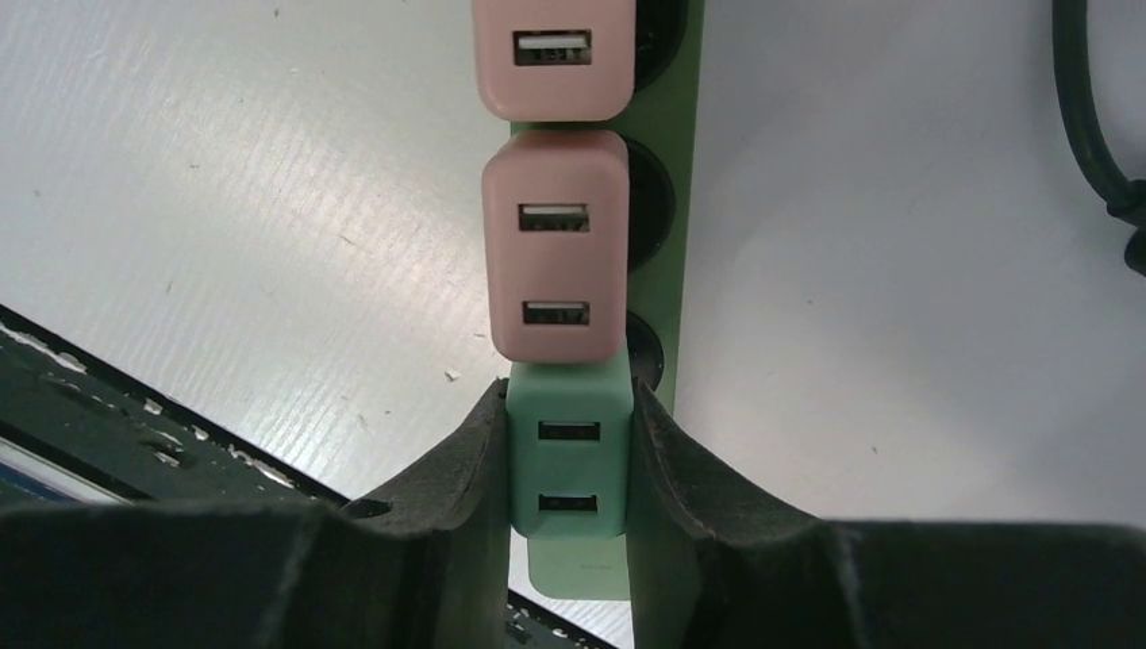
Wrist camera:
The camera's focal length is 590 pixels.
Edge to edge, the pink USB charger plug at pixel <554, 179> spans 2.5 cm.
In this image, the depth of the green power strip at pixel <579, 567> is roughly 19.7 cm.
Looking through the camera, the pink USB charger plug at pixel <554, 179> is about 9.9 cm away.
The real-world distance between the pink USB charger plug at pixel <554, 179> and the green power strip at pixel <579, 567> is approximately 14.5 cm.
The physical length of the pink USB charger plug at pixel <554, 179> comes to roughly 4.3 cm.
